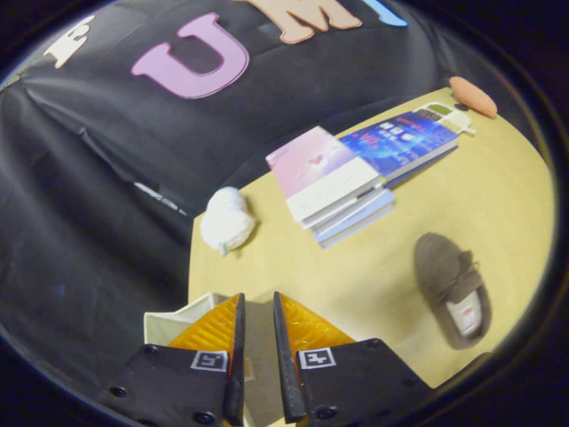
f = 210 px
which nearer the white soft toy located at (227, 221) vs point (237, 302): Point (237, 302)
the light-coloured box located at (165, 327) depth value: 26.3 centimetres
the pale wooden desk located at (405, 268)/the blue-covered book located at (401, 142) farther from lens: The blue-covered book
